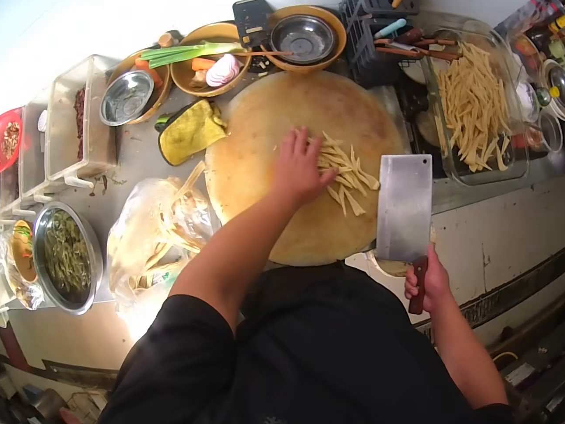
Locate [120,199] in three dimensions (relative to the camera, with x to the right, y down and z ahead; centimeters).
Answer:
(-41.1, -3.0, 59.5)

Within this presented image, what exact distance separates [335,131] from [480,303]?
159.2 cm

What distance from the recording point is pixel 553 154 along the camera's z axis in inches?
21.66

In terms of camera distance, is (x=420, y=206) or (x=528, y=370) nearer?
(x=420, y=206)

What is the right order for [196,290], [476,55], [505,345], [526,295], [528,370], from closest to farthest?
[196,290]
[476,55]
[528,370]
[505,345]
[526,295]

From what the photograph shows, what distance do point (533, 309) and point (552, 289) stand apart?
29.4 cm

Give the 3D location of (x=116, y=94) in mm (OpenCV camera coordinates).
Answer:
(-407, -274, 514)

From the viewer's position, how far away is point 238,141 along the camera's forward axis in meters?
0.560

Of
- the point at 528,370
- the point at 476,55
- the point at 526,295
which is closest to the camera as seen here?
the point at 476,55

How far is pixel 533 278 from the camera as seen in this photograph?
1.278 meters

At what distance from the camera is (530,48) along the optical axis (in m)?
0.446

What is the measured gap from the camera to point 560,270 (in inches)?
51.10

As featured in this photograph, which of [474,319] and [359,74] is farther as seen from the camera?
[474,319]

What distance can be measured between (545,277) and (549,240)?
30.6cm

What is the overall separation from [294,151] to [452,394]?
19.25 inches

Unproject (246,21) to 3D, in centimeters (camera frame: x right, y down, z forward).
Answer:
(-9.1, -40.6, 47.3)

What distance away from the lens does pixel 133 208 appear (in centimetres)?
49.0

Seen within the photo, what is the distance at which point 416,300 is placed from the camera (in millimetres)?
477

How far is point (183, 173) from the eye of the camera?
606 millimetres

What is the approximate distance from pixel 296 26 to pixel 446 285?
0.660m

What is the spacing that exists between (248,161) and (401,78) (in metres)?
0.413

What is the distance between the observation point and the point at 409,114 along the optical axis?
20.28 inches

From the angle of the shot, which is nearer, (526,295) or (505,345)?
(505,345)
